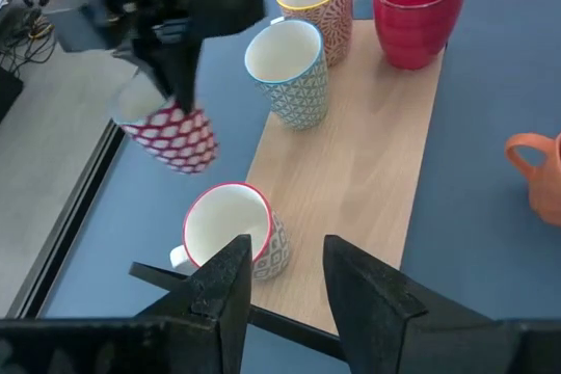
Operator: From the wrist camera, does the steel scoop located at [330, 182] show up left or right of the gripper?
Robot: I can't see the steel scoop here.
